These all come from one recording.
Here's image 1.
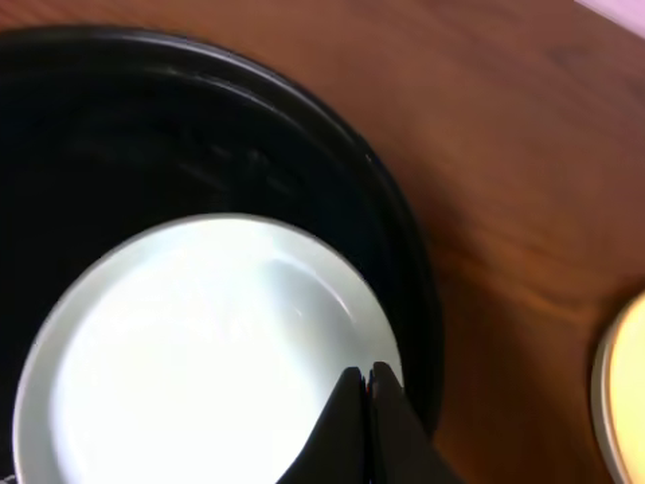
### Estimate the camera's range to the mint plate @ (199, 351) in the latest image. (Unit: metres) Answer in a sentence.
The mint plate @ (199, 351) in the latest image sits about 0.246 m away.

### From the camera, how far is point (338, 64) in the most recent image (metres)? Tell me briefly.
0.340 m, roughly.

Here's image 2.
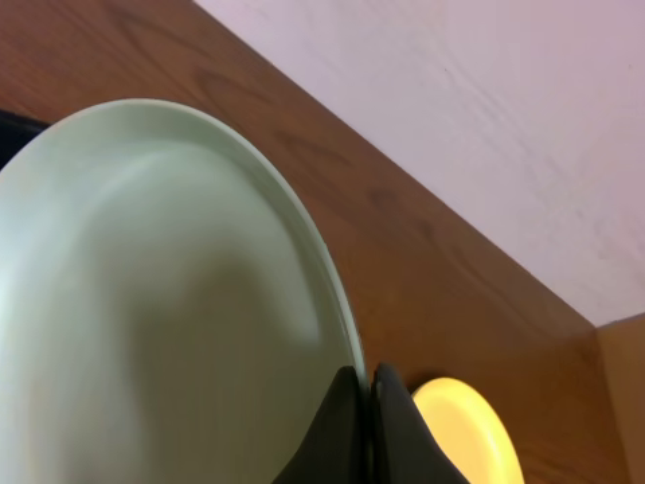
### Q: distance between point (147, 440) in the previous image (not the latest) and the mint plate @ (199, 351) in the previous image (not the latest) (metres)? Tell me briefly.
Straight line: 0.049 m.

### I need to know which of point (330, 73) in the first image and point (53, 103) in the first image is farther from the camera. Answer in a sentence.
Point (330, 73) in the first image is the farther one.

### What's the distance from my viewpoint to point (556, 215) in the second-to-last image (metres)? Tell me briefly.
Close to 0.337 m.

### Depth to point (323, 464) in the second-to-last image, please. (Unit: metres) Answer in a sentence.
That's 0.061 m.

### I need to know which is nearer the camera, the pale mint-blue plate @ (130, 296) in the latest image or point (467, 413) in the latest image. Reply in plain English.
The pale mint-blue plate @ (130, 296) in the latest image, I think.

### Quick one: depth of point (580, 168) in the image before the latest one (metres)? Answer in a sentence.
Its depth is about 0.360 m.

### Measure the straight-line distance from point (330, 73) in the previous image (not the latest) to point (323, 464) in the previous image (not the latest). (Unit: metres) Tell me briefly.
About 0.318 m, straight-line.

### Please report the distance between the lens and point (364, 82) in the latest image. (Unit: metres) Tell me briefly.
Maybe 0.542 m.

